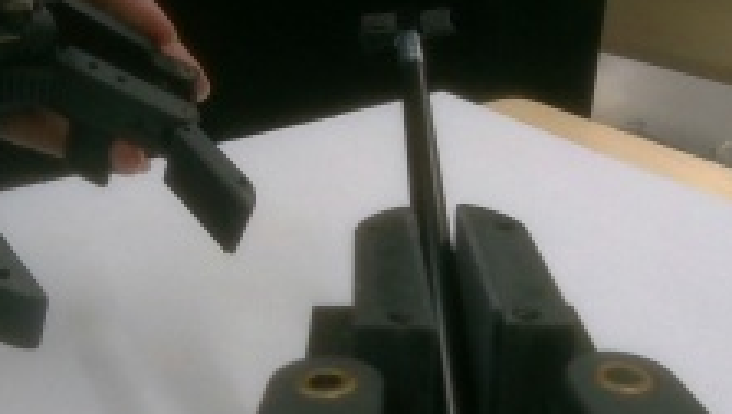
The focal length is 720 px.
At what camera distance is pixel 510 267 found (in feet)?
0.277

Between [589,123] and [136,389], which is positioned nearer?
[136,389]

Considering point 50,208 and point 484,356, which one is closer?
point 484,356

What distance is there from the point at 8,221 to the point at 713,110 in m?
2.134

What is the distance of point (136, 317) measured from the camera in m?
0.372

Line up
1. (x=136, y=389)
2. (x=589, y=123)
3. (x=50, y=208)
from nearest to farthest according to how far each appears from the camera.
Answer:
(x=136, y=389) < (x=50, y=208) < (x=589, y=123)

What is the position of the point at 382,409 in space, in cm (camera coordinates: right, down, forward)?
(0.1, 1.8, 6.4)

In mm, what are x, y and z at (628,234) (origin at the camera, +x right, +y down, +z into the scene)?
(159, 17, 430)

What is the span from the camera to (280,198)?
492mm

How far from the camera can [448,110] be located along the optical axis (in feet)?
2.095

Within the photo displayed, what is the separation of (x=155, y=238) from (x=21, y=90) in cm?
22.4

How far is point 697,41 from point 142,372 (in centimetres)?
166.9

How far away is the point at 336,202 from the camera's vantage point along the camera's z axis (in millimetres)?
485

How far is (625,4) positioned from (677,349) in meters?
1.653

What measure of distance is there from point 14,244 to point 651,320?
376 mm

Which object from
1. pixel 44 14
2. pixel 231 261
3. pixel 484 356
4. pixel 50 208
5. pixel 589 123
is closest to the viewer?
pixel 484 356

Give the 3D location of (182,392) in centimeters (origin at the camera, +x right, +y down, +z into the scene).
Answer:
(-8.2, 8.3, 31.6)

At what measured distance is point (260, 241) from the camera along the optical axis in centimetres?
43.9

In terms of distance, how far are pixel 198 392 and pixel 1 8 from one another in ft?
0.576

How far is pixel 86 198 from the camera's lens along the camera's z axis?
0.503m

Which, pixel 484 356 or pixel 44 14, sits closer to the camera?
pixel 484 356

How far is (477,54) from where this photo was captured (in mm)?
1234

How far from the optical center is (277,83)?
1.047 meters
